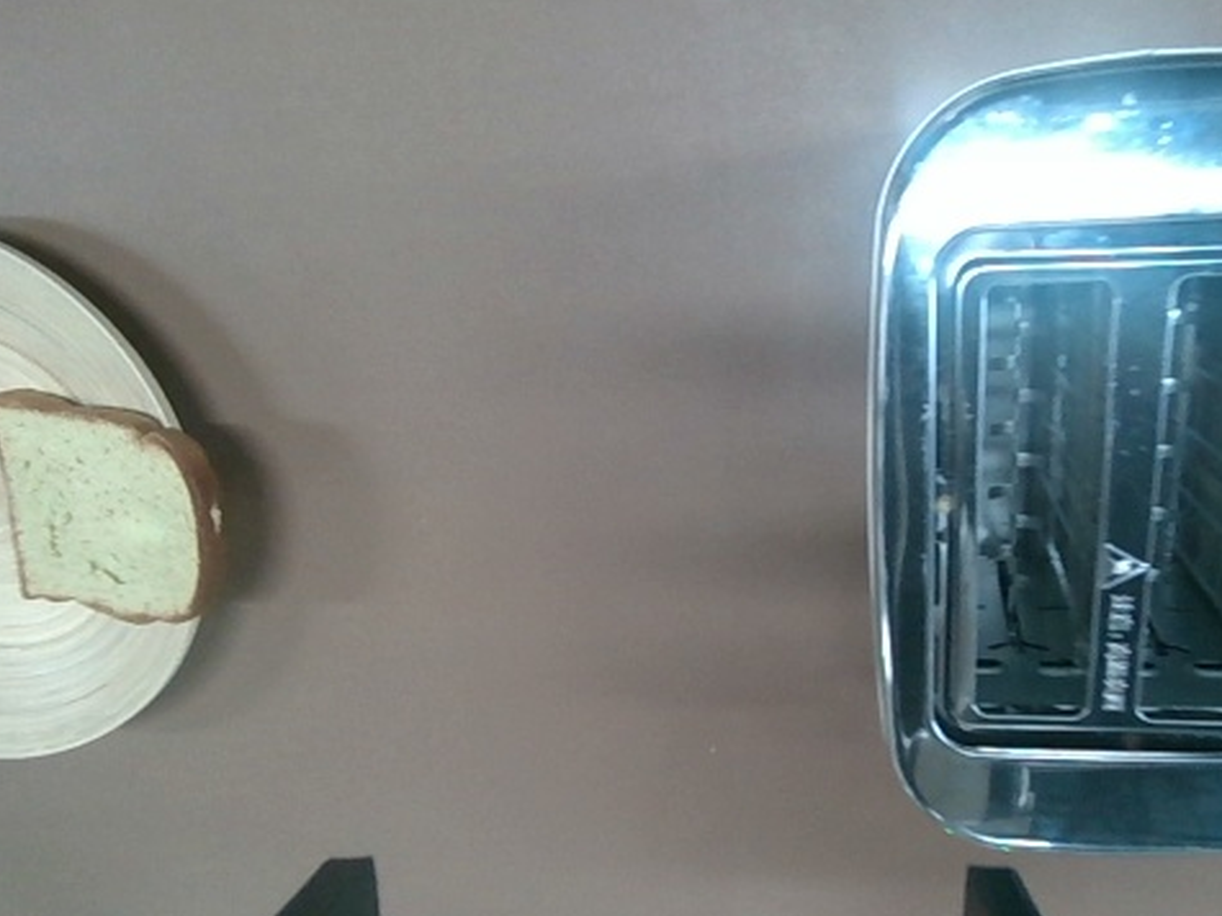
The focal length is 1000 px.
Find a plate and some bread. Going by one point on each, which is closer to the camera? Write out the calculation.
Plate: pixel (24, 677), depth ≈ 59.2 cm
Bread: pixel (114, 495), depth ≈ 50.8 cm
Depths: 50.8 < 59.2
Answer: bread
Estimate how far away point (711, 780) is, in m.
0.562
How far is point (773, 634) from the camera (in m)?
0.527
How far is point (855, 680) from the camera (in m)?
0.528
